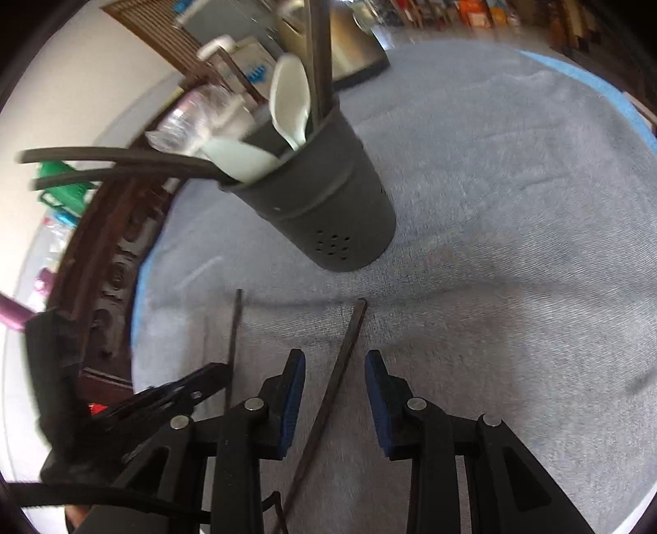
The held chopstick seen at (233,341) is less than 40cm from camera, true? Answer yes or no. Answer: Yes
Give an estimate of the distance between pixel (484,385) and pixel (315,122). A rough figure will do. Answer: 16cm
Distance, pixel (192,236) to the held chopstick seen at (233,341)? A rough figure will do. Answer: 23cm
